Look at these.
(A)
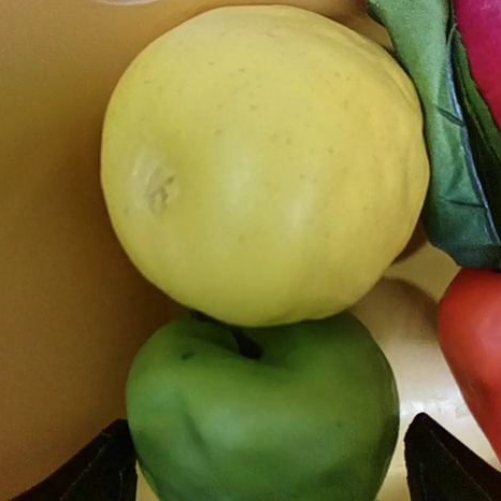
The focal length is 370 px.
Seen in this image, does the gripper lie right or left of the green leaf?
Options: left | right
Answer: left
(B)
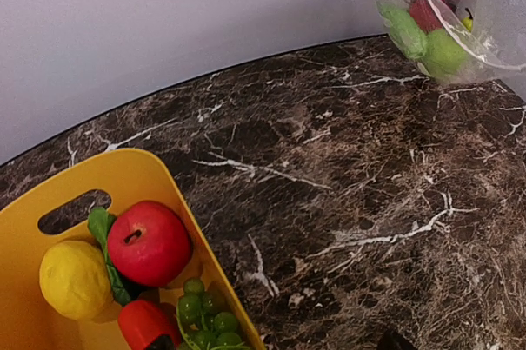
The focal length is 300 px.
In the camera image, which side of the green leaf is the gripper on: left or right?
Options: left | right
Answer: right
